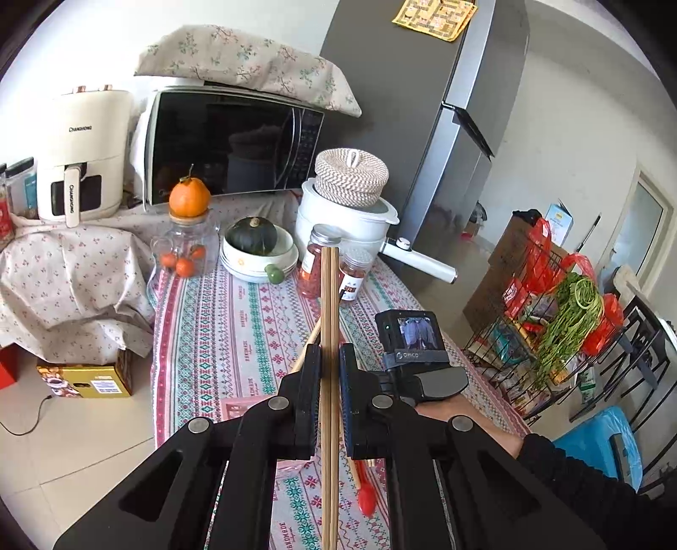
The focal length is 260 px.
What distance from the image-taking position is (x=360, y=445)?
6.2 cm

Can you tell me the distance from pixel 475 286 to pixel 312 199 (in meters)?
1.611

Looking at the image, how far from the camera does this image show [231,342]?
39.7cm

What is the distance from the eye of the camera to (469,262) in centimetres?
207.9

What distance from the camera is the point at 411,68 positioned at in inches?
21.99

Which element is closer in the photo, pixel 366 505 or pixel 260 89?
pixel 366 505

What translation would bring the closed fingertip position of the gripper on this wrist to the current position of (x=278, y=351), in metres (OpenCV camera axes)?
(-0.086, 0.073, 0.283)

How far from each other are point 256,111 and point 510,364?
847mm

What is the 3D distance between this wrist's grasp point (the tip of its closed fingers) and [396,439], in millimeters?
74

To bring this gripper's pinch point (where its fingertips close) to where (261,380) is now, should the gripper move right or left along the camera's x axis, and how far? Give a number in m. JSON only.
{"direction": "left", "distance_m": 0.104}

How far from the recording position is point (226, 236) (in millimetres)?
500

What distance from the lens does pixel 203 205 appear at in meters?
0.430

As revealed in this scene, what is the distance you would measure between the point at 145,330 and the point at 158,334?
31.1 centimetres

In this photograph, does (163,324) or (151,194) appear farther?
(151,194)

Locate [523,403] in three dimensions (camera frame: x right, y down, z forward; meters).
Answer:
(0.444, 0.271, 0.430)

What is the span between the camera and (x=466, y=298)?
1.508 metres

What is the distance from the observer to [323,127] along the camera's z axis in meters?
0.827

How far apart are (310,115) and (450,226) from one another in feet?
2.652

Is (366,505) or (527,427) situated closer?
(366,505)

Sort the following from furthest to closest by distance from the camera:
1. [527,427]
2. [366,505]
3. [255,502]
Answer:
[527,427] → [366,505] → [255,502]

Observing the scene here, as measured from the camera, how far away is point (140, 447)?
0.405 metres

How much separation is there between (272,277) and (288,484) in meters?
0.344

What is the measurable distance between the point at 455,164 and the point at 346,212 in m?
0.464

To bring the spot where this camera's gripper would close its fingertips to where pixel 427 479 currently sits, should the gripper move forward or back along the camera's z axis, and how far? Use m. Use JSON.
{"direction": "back", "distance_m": 0.087}

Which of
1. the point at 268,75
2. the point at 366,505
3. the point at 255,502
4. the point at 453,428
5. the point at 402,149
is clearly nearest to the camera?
the point at 255,502

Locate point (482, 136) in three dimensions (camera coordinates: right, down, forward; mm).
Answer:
(571, -565, 738)

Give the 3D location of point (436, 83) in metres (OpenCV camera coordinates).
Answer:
(0.306, -0.586, 0.538)
